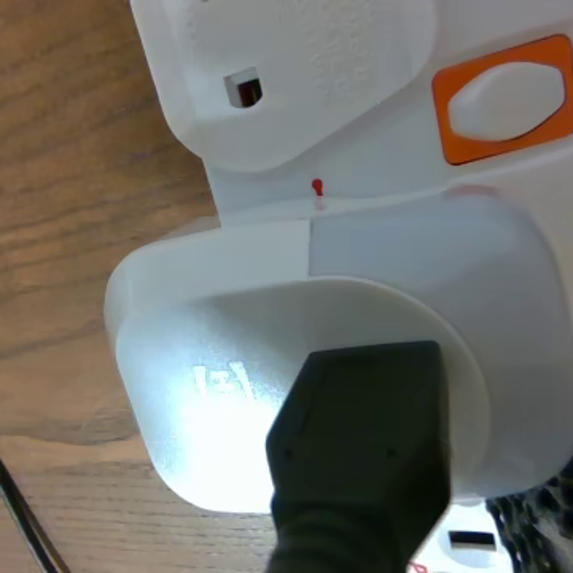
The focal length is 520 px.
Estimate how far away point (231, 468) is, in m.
0.083
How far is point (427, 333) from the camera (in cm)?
6.1
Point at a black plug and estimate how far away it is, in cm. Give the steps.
Location: (357, 451)
Endpoints: (268, 459), (448, 457)
Apparent size = sqrt((448 - 268)^2 + (459 - 457)^2) = 180 px
Real size ≈ 1.6 cm
Depth = focal length * real size / apparent size = 520 * 1.6 / 180 = 4.6 cm
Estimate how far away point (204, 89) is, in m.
0.092
